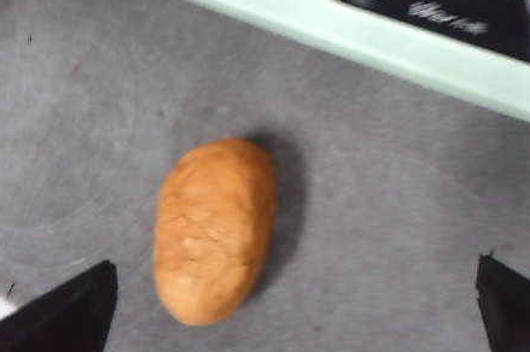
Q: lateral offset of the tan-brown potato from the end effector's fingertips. Left 3.7 centimeters.
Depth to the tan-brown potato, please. 25.1 centimeters.
